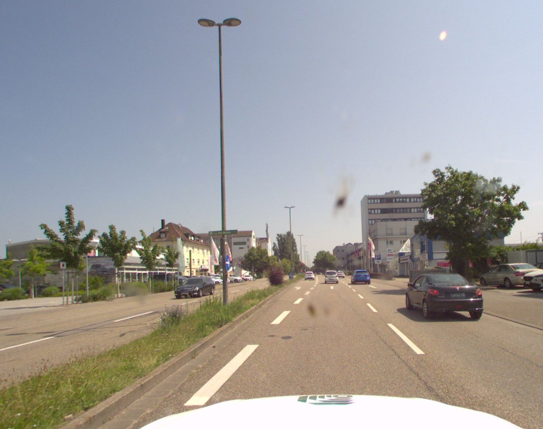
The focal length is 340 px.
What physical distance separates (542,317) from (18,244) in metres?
59.4

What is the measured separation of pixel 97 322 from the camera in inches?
556

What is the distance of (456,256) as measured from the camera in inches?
831

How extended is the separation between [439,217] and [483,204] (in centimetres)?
414

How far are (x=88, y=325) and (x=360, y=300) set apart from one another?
12001 millimetres

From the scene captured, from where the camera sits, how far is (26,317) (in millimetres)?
17034

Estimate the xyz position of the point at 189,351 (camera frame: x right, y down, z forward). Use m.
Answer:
(-1.49, 2.53, 6.27)

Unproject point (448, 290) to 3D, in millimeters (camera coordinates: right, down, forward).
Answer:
(4848, 2021, 8424)

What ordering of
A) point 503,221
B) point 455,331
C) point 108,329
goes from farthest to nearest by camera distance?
point 503,221
point 108,329
point 455,331

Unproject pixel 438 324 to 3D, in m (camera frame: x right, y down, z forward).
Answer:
(4.68, 3.00, 8.54)

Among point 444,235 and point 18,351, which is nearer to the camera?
point 18,351

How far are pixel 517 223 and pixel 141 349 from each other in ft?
75.0

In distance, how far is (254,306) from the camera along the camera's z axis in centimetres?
1377

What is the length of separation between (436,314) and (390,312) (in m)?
3.48

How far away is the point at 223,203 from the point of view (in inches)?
482

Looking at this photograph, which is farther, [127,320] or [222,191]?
[127,320]

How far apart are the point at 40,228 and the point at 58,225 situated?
0.85 meters

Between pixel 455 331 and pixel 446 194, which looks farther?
pixel 446 194

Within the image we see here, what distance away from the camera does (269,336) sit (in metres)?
8.00

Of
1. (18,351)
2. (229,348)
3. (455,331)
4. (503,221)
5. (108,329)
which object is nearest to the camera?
(229,348)

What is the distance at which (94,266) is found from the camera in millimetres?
44604

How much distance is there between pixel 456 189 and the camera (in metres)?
20.3

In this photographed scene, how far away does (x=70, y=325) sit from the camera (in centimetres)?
1360
